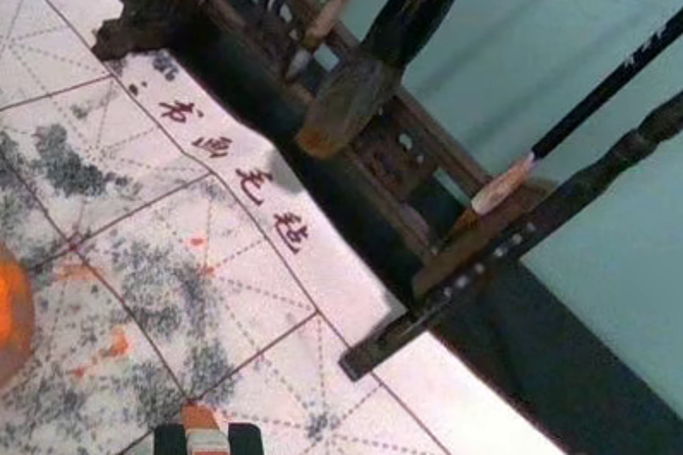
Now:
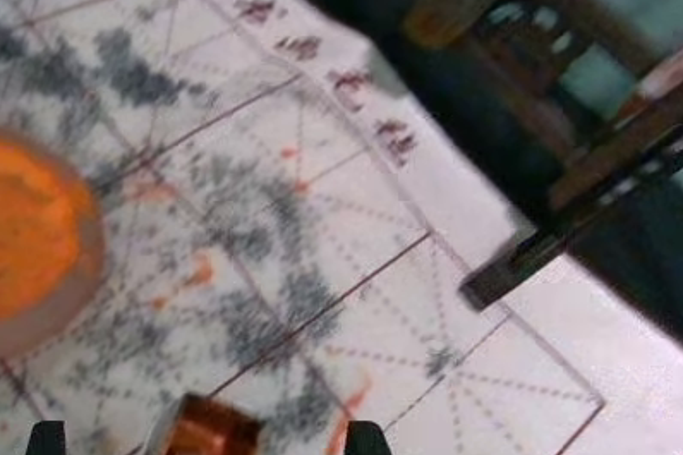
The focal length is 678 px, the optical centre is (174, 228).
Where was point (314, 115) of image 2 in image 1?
[222, 208]
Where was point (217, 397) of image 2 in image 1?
[128, 454]
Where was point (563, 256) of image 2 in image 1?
[425, 336]
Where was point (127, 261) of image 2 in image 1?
[54, 335]
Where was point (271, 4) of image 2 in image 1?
[190, 107]
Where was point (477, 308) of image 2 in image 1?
[352, 378]
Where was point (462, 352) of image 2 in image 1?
[338, 417]
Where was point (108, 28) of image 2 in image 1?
[47, 124]
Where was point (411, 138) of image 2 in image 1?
[303, 229]
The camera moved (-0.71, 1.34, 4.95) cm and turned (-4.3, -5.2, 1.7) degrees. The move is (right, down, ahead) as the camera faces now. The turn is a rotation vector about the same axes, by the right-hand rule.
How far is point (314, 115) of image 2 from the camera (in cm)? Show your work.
In image 1: (222, 208)
Lens distortion: small
Corrected for the turn = (222, 208) rotated by (4.3, 5.2, -1.7) degrees = (283, 154)
Parallax in y = 154 − 115 = 39 px
Pixels from centre = 154 − 228 = -74 px
Depth = (focal length × move down − pixels from centre × move ahead) ÷ parallax = (678 × 1.34 − (-74) × 4.95) ÷ 39 = (908.52 − (-366.3)) ÷ 39 = 1274.82 ÷ 39 = 32.7 cm
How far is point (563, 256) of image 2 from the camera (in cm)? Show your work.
In image 1: (425, 336)
Lens distortion: small
Corrected for the turn = (425, 336) rotated by (4.3, 5.2, -1.7) degrees = (497, 279)
Parallax in x = 497 − 563 = -66 px
Pixels from centre = 497 − 174 = 323 px
Depth = (focal length × move right − pixels from centre × move ahead) ÷ parallax = (678 × (-0.71) − 323 × 4.95) ÷ (-66) = (-481.38 − 1598.85) ÷ (-66) = -2080.23 ÷ (-66) = 31.5 cm
